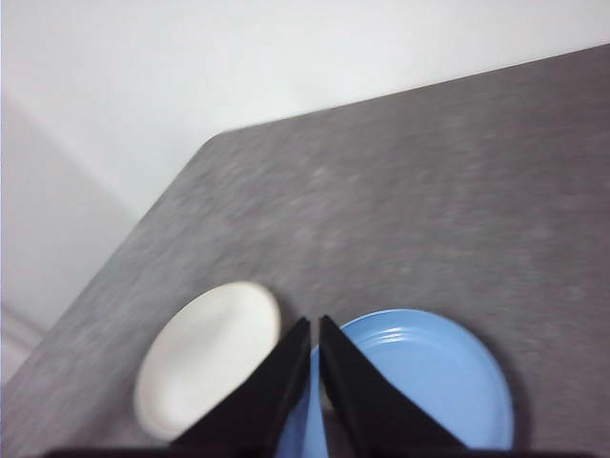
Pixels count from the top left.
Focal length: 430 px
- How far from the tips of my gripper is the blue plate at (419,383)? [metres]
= 0.304
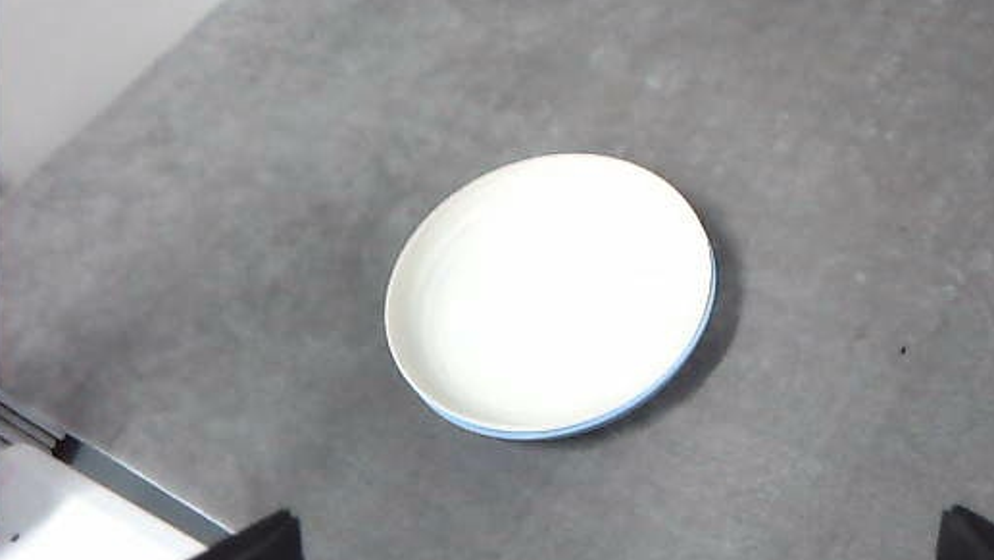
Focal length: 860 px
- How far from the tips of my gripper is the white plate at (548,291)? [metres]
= 0.431
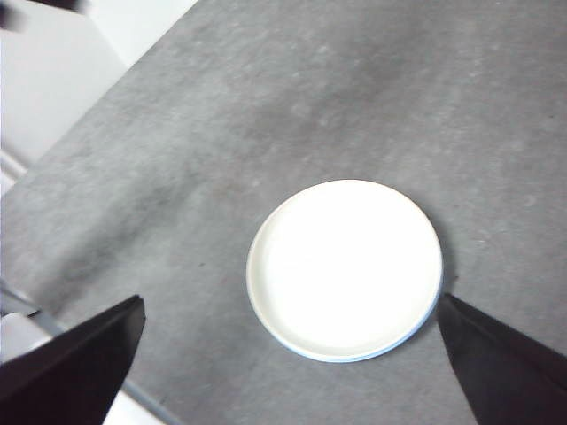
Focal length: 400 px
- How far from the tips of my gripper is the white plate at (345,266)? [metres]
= 0.325
